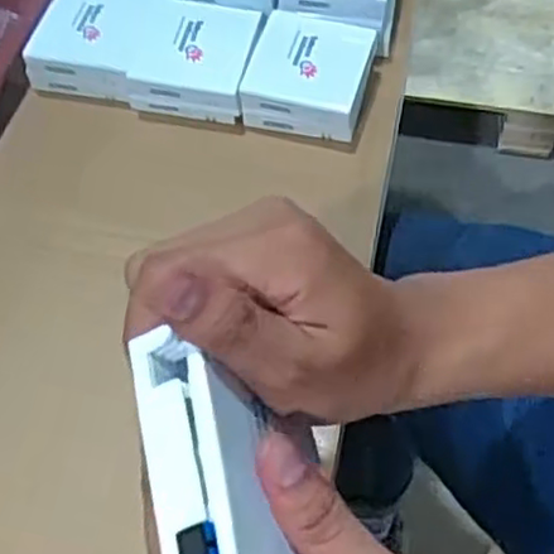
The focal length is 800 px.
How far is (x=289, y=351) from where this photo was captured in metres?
0.279

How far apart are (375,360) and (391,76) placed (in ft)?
1.292

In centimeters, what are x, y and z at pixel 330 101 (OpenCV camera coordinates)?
(3.9, -12.9, 57.0)

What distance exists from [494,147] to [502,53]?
18.2cm

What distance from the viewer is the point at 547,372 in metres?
0.345

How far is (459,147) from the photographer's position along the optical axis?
1.496m

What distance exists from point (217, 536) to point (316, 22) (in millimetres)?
443

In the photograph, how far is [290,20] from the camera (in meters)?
0.597

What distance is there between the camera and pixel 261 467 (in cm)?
27.0

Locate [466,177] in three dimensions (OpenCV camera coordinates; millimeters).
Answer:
(367, -195, 1513)

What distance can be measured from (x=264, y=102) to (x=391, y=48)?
0.134 meters

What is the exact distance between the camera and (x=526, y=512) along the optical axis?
1.539 ft

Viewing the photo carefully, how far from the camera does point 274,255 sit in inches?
10.86

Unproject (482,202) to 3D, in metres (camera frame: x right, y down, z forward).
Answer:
(0.398, -0.147, 1.512)

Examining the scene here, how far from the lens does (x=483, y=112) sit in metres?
1.416

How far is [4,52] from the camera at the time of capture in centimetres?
63.8

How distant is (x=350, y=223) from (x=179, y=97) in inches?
8.94
